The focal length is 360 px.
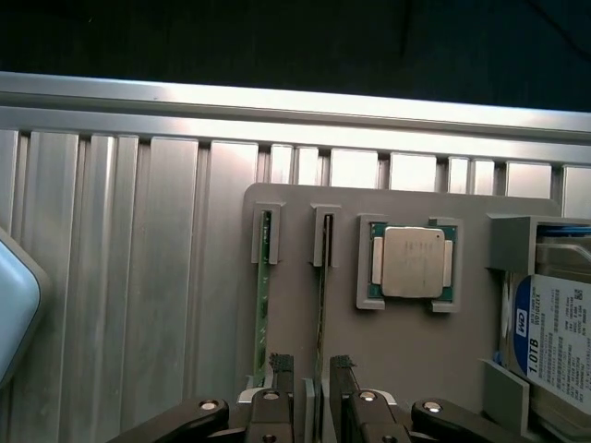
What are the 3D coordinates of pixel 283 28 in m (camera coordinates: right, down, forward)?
(-0.036, -0.601, 1.097)

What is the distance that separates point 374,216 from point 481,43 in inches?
46.65

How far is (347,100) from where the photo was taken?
0.243m

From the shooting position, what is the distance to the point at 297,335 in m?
0.231

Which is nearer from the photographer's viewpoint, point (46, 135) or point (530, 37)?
point (46, 135)

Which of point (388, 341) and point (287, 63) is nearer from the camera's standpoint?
point (388, 341)

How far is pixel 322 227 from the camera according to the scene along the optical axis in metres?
0.213

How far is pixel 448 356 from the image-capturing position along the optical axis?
234mm

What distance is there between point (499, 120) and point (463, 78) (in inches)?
40.24

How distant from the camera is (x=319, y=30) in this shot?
3.611 ft

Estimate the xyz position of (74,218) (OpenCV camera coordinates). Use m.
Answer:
(-0.146, -0.005, 0.239)

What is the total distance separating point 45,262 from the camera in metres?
0.236

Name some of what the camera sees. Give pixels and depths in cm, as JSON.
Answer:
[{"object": "ribbed aluminium table", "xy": [138, 277], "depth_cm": 23.9}, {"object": "ram", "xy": [320, 295], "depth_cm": 22.0}, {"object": "hard drive", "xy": [559, 337], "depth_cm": 18.0}, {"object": "processor chip", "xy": [413, 263], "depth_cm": 22.0}, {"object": "grey holder tray", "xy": [416, 351], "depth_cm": 23.3}]

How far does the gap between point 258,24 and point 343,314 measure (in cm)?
110.1

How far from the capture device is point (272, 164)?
9.52 inches

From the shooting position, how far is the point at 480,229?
0.236 metres

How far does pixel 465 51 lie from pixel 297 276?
1.181 m

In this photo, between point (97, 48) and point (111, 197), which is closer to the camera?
point (111, 197)
